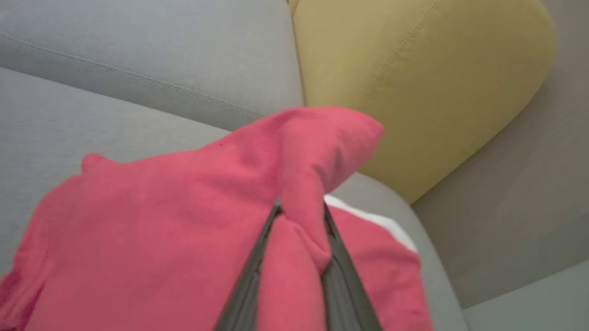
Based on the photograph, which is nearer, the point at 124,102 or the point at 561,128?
the point at 124,102

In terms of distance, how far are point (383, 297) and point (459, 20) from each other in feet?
1.204

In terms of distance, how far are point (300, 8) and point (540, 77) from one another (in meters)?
0.940

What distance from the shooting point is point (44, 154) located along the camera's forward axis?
20.6 centimetres

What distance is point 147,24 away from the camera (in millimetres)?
488

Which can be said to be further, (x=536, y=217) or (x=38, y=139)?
(x=536, y=217)

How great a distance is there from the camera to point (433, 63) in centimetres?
36.1

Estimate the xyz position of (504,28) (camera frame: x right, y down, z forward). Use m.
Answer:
(0.293, -0.192, 0.340)

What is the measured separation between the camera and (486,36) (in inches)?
13.47

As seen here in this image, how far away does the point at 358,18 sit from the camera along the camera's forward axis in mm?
470

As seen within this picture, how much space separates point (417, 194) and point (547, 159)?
230 millimetres

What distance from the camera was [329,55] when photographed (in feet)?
1.836

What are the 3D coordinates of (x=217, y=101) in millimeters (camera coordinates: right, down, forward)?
(-137, -113, 444)

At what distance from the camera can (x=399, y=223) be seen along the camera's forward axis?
1.193ft

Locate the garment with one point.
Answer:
[151, 222]

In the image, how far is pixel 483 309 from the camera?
425mm

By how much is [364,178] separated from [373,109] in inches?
4.60

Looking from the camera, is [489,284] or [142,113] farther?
[489,284]
